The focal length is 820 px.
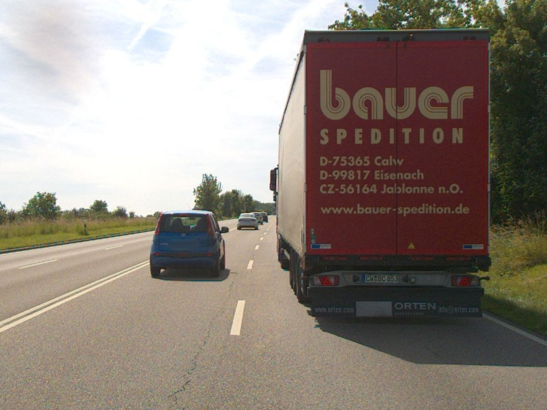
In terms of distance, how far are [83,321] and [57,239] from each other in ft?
103

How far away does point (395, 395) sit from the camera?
7.07 m

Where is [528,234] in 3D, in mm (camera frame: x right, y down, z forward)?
(6100, 683, 20267)

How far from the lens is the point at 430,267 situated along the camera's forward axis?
12.6 metres

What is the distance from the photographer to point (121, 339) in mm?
9798

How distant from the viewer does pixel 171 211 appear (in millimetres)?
18694

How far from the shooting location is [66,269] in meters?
21.9

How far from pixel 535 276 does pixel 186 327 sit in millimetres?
9830

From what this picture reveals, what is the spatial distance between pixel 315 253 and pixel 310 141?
144 centimetres

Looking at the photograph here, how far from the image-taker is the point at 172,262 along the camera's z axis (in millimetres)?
18021

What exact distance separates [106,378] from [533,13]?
64.0 feet

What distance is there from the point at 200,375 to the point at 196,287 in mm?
9249

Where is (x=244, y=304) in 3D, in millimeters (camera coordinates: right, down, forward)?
(-484, 1597, 13750)

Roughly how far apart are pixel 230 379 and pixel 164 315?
4837mm

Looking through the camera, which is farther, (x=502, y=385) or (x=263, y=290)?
(x=263, y=290)

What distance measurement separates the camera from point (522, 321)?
11978 mm

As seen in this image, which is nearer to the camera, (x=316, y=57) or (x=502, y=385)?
(x=502, y=385)

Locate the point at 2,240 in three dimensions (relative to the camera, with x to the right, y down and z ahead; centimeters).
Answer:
(-1233, 156, 3632)

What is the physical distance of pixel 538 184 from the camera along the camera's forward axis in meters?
21.5

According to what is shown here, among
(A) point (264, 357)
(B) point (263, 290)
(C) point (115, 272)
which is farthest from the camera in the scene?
(C) point (115, 272)

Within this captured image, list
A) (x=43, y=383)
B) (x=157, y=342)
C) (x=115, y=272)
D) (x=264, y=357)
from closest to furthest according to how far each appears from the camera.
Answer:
(x=43, y=383), (x=264, y=357), (x=157, y=342), (x=115, y=272)

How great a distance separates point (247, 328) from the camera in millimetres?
10860

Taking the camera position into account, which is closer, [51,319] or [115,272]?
[51,319]
